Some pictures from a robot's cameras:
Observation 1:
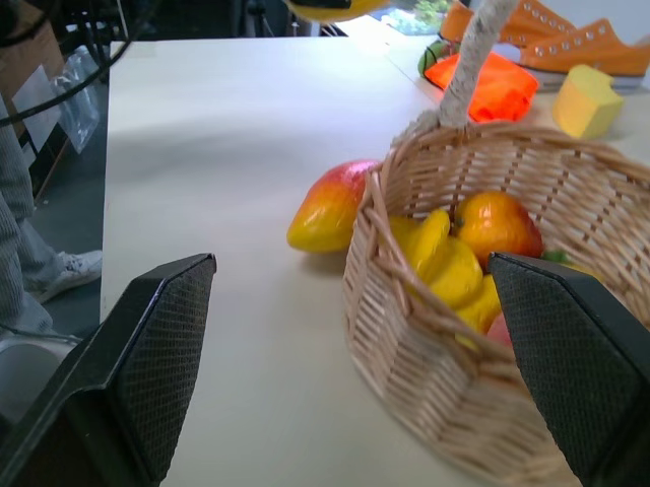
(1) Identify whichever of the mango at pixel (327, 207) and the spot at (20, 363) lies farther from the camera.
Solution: spot at (20, 363)
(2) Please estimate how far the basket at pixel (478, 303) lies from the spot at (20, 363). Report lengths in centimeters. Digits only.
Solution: 38.2
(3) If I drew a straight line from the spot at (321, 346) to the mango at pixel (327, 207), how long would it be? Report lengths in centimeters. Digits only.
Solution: 9.3
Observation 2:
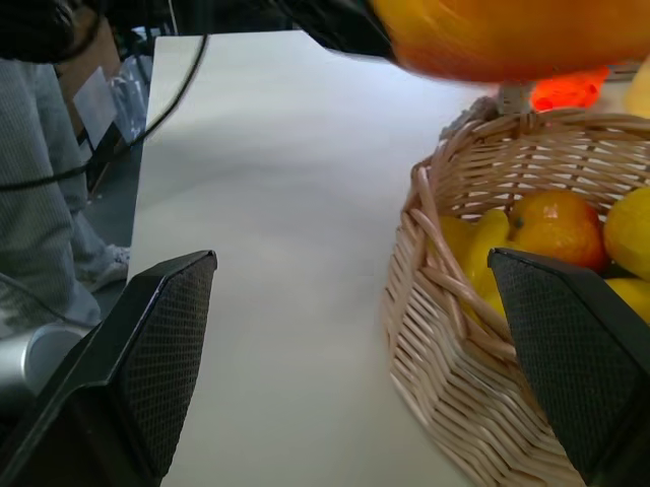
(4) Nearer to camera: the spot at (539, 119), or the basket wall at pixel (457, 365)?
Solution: basket wall at pixel (457, 365)
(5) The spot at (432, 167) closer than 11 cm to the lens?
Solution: Nope
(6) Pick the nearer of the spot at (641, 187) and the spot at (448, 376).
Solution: spot at (448, 376)
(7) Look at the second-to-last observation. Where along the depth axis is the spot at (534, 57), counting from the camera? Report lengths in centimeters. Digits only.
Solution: 56.7
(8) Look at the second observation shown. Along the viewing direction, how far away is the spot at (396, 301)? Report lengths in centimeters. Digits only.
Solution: 19.8
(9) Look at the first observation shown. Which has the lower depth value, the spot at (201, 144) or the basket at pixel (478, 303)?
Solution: basket at pixel (478, 303)
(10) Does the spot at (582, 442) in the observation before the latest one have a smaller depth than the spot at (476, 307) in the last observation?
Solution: Yep
